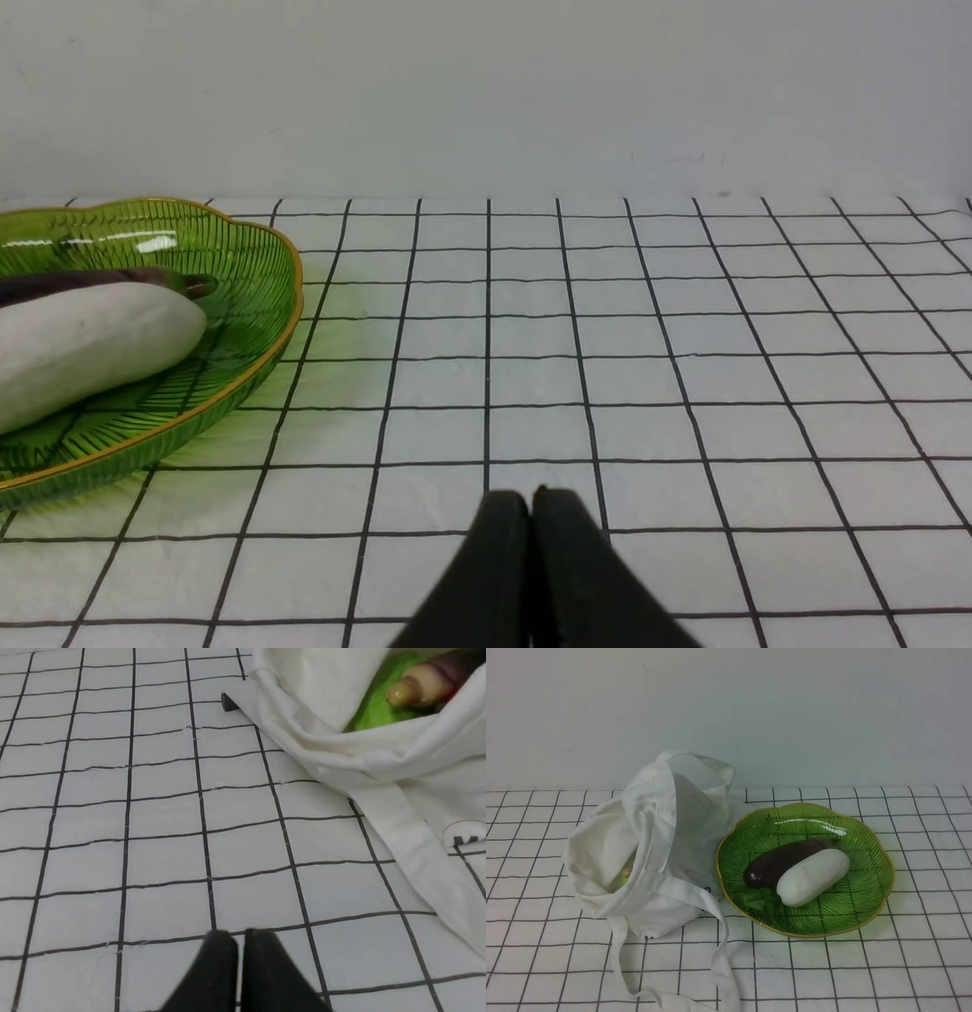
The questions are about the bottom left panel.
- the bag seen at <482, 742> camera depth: 11in.
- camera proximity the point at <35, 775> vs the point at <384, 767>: The point at <384, 767>.
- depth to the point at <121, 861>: 13in.
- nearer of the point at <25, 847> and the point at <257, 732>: The point at <25, 847>.
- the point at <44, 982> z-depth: 10in.
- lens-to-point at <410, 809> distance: 13in.
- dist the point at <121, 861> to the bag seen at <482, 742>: 8in.
